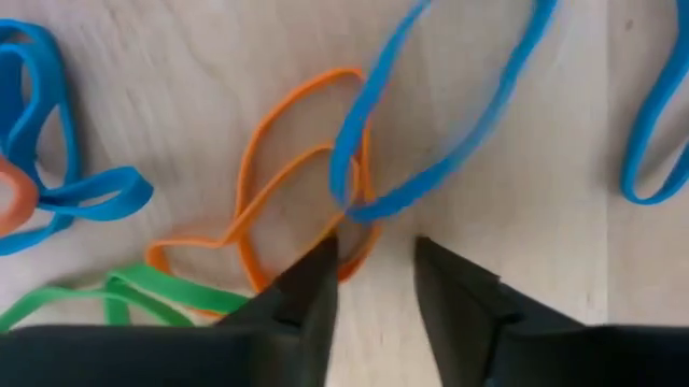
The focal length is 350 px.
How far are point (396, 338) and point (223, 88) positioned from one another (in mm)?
93

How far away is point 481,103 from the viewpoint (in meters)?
0.092

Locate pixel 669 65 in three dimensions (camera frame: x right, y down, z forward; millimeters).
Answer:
(81, -33, 87)

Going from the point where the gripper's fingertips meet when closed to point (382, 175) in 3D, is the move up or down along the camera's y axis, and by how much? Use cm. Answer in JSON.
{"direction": "up", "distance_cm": 2.5}

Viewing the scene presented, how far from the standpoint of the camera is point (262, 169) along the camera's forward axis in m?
0.100

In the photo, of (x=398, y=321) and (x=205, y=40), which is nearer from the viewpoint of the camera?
(x=205, y=40)

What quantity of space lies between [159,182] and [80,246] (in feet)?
0.117

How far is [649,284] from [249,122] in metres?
0.131

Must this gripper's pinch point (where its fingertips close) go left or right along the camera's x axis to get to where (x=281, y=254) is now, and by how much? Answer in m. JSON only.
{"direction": "left", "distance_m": 0.030}

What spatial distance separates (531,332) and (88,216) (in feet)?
0.327

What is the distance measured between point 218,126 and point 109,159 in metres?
0.035

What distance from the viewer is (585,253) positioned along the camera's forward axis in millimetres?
105

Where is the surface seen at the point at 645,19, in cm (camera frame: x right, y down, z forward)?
(7.3, -4.3, 8.4)

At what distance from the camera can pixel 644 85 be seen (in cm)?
8.9

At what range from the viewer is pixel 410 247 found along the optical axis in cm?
10.6

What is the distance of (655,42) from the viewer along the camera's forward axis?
86 mm

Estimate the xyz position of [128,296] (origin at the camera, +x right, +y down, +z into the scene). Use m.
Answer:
(-0.064, 0.029, 0.102)

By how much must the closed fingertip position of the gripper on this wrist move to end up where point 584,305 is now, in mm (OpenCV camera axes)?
(66, 16, 1)

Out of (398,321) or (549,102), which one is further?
(398,321)

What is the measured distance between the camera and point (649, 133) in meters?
0.092

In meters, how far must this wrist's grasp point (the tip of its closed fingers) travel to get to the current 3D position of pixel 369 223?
0.013

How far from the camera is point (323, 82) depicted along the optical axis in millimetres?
91

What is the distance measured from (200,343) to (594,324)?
0.126m

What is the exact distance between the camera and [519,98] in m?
0.091
